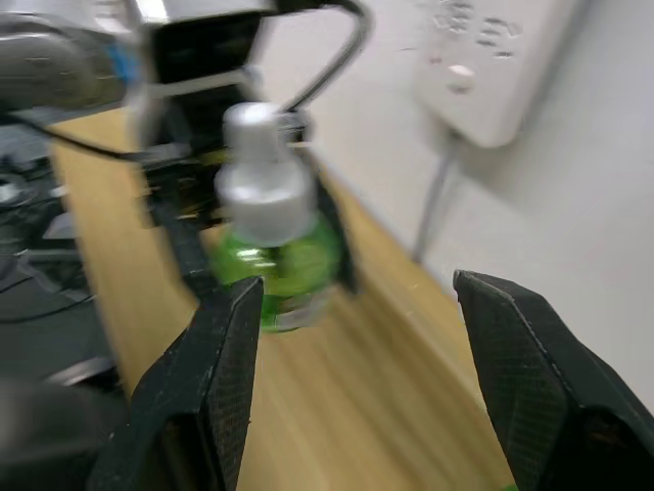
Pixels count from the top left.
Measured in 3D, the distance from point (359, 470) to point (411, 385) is 0.082 m.
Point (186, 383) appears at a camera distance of 0.063 m.
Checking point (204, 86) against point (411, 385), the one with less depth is point (204, 86).
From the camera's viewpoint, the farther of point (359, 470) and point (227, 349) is point (359, 470).
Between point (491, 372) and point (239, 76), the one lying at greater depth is point (239, 76).
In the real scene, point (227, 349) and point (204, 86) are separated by 0.134 m, point to point.
